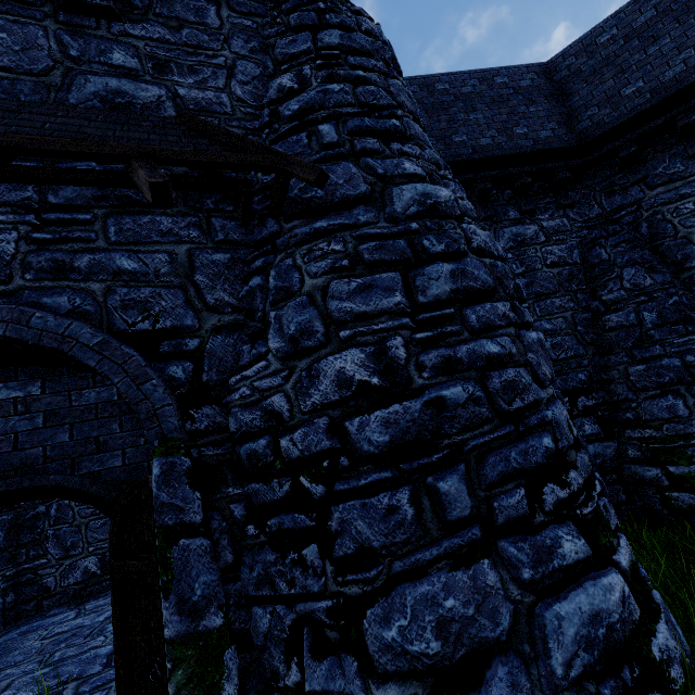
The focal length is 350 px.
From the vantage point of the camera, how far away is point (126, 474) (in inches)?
153

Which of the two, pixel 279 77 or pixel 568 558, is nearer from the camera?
pixel 568 558

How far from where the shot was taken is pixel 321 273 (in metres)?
3.30

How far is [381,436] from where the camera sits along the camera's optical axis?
2834 mm

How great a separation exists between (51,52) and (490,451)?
249 inches

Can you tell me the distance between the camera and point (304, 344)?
315cm

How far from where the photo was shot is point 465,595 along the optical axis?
2.67 metres

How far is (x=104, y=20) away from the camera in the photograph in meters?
4.25

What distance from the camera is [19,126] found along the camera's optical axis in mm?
2953

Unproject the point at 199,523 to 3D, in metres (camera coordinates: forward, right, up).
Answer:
(2.97, -1.27, -1.51)

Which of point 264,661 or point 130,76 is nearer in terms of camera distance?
point 264,661

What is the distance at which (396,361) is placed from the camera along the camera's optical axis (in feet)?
10.2

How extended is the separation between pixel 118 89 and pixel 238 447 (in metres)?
4.35

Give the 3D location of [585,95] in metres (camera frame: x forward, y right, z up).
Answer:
(8.16, 5.59, 5.93)

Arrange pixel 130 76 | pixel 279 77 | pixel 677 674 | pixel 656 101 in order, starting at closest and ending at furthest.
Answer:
pixel 677 674 → pixel 130 76 → pixel 279 77 → pixel 656 101

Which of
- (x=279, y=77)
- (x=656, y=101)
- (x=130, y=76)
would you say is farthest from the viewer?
(x=656, y=101)

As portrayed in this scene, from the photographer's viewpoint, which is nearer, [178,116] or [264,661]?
[264,661]

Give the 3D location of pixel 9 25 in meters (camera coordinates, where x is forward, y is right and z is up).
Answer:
(3.84, -3.74, 3.56)

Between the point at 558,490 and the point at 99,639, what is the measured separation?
8194 mm

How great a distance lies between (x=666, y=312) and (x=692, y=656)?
5.83m

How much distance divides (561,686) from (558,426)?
2.00 m

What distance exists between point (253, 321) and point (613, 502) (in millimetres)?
7631

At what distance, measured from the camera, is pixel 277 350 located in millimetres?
3242
